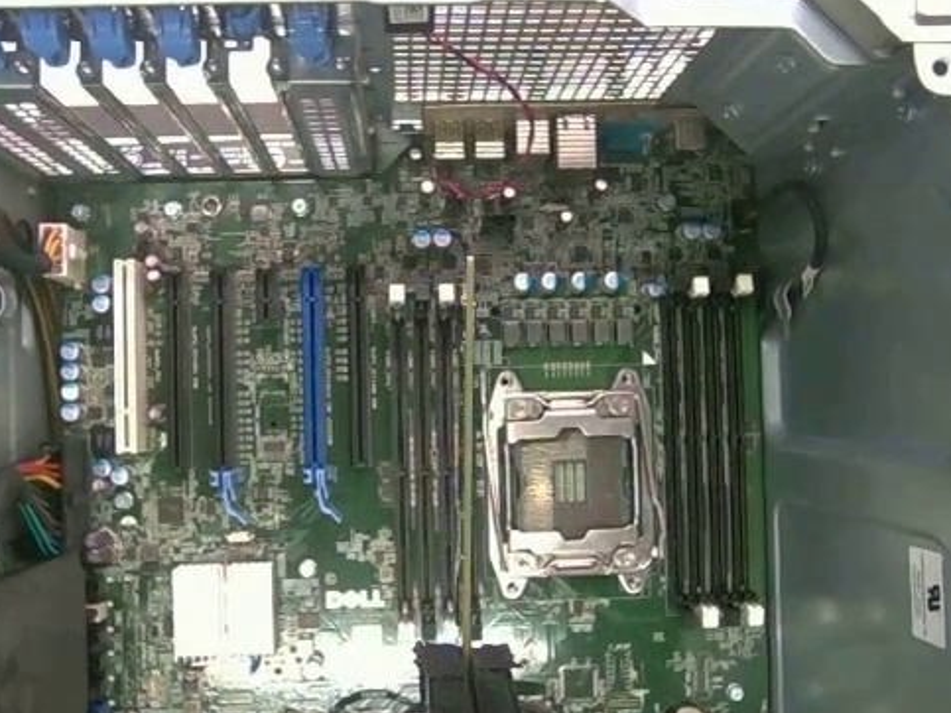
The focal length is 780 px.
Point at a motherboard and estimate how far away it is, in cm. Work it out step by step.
Position in the image: (274, 347)
Opposite edges: (90, 484), (758, 438)
Apparent size = √((758 − 90)² + (484 − 438)²) = 670 px
Real size ≈ 30.5 cm
Distance from the camera = focal length × real size / apparent size = 780 × 30.5 / 670 = 35.5 cm
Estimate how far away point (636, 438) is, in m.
0.36
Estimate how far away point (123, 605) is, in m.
0.35
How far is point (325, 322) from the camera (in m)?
0.36
